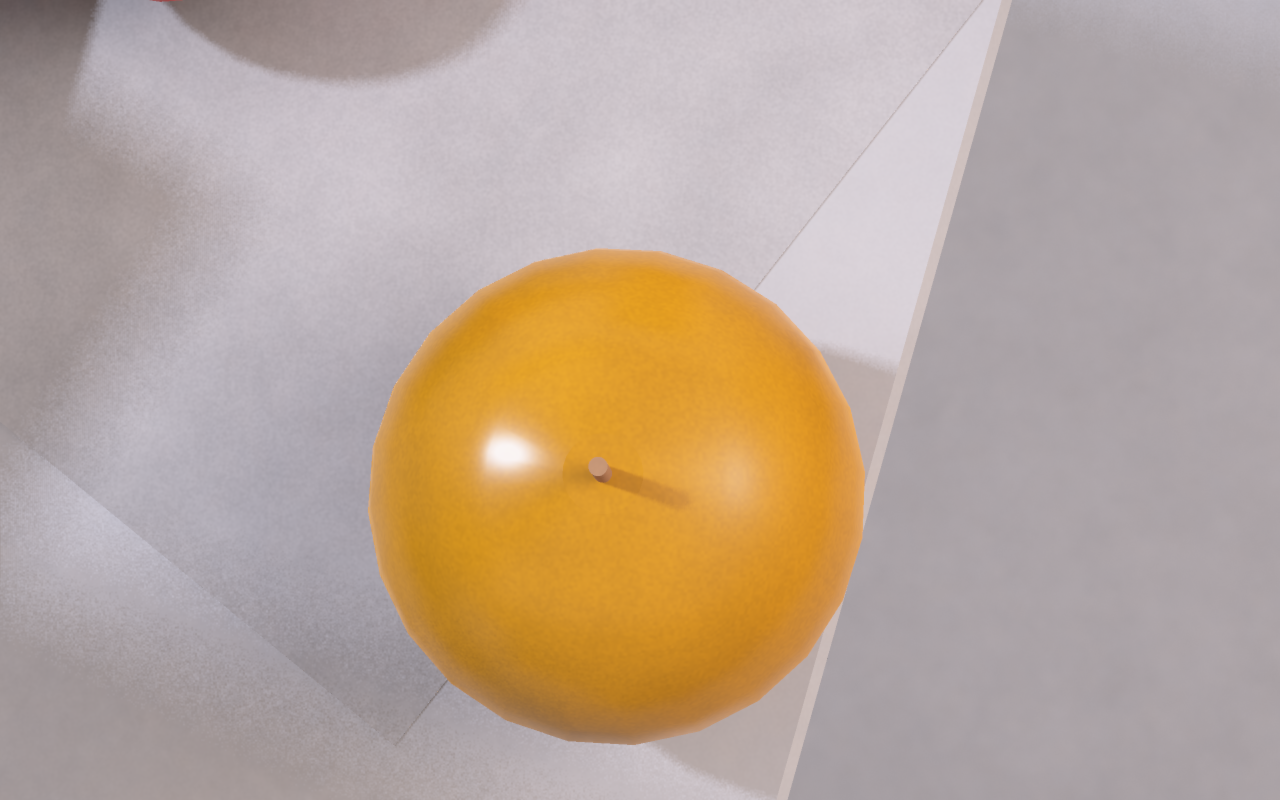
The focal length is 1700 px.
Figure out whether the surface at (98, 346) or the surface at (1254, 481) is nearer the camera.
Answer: the surface at (98, 346)
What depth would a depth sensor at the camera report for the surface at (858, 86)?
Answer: approx. 0.309 m
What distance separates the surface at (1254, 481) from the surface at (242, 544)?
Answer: approx. 1.045 m
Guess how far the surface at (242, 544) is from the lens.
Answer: approx. 0.302 m
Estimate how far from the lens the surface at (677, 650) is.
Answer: approx. 0.235 m
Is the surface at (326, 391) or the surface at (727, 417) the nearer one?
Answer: the surface at (727, 417)
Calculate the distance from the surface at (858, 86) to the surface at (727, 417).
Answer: approx. 0.100 m
